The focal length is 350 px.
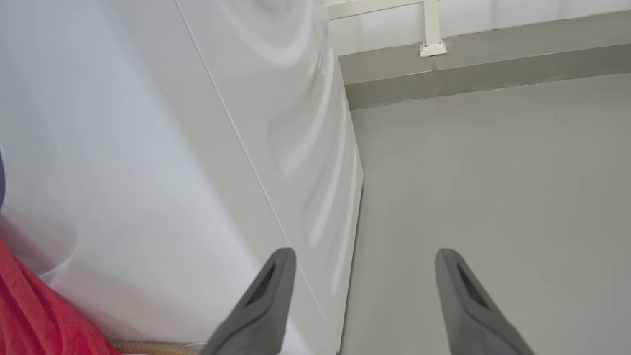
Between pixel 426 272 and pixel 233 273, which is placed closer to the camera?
pixel 233 273

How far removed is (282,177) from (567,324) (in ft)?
1.30

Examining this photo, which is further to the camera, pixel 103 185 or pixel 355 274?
pixel 355 274

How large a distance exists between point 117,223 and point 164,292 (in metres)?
0.09

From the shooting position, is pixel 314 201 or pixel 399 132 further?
pixel 399 132

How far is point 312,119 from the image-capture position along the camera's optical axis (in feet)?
1.48

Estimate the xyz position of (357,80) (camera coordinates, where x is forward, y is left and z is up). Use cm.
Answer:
(105.9, -12.1, 27.6)

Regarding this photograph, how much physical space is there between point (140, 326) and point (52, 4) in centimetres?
30.3

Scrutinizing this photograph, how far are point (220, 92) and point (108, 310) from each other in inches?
9.96

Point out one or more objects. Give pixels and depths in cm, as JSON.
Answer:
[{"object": "white railing", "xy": [430, 1], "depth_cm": 99.9}]

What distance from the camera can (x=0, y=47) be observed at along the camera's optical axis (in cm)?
21.8

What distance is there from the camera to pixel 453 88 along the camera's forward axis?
0.97m

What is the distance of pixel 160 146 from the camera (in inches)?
8.59

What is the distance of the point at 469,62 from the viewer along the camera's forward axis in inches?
37.91

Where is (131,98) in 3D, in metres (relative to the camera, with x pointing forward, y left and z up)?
(0.201, 0.095, 0.040)

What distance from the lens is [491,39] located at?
3.504 feet

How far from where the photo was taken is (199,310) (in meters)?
0.33

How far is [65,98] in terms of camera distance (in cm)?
21.0
